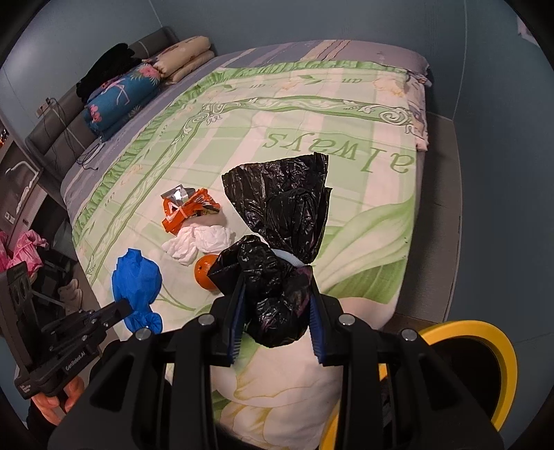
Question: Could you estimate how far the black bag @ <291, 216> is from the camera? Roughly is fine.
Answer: 0.12 meters.

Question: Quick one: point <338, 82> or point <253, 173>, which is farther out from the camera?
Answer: Point <338, 82>.

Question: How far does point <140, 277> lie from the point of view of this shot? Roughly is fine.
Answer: 0.16 meters.

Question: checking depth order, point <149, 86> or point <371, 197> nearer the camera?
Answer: Point <371, 197>.

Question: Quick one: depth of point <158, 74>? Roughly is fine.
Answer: 1.13 meters.

